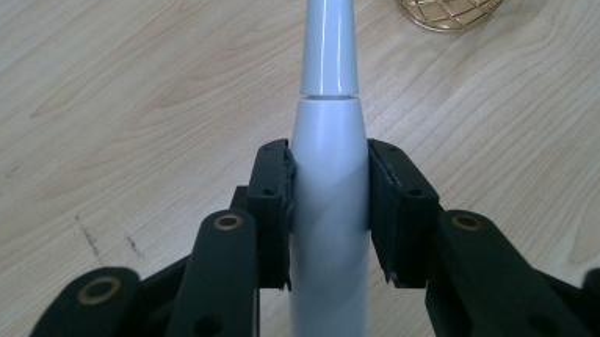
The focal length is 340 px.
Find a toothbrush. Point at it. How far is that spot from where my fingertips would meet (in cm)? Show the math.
Where the fingertips would meet: at (322, 171), depth ≈ 11.4 cm
Toothbrush: at (328, 143), depth ≈ 9.0 cm
Forward = object depth - fingertip depth = 9.0 - 11.4 = -2.4 cm
Right of the fingertips ≈ 0.0 cm
Down from the fingertips ≈ -0.9 cm
Total distance = sqrt(forward^2 + right^2 + down^2) = sqrt((-2.4)^2 + 0.0^2 + (-0.9)^2) = 2.6 cm
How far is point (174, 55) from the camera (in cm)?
23.6
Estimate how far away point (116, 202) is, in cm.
21.3
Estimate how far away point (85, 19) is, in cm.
25.0
